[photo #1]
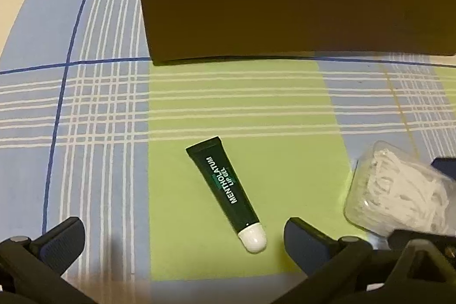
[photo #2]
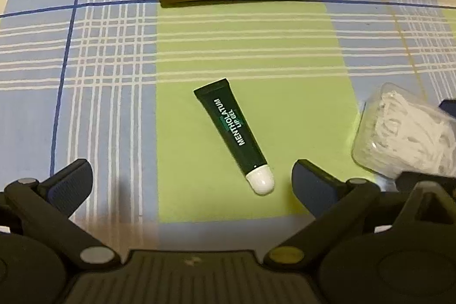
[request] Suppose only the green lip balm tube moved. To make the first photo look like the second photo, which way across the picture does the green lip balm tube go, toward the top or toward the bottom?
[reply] toward the top
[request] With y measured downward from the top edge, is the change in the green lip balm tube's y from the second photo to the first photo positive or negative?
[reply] positive
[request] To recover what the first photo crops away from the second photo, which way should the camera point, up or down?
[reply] down
